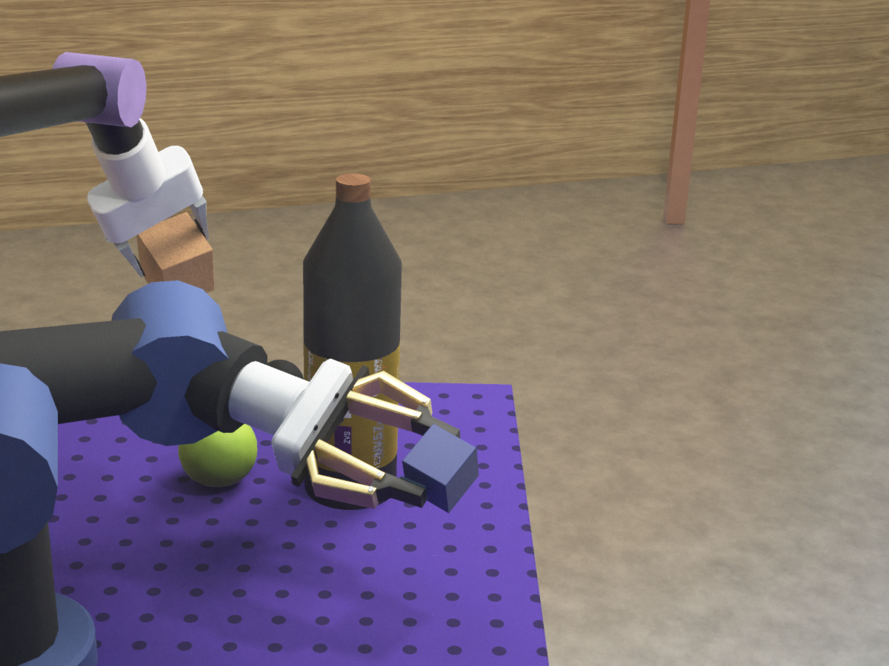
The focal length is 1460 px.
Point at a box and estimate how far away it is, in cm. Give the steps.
Position in the image: (176, 253)
Edges: (139, 258), (212, 250)
Size in the image = √((212 - 139)² + (258 - 250)²) = 73 px
Actual size ≈ 8.7 cm
Distance = focal length · actual size / size in the image = 1460 · 8.7 / 73 = 174.0 cm
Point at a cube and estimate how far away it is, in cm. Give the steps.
Position in the image: (442, 466)
Edges: (415, 445), (468, 487)
Size in the image = √((468 - 415)² + (487 - 445)²) = 68 px
Actual size ≈ 5.5 cm
Distance = focal length · actual size / size in the image = 1460 · 5.5 / 68 = 118.1 cm
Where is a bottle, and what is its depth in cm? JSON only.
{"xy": [353, 319], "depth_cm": 127.7}
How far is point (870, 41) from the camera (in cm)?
456.3
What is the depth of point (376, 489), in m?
1.129
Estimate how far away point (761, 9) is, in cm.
438.7
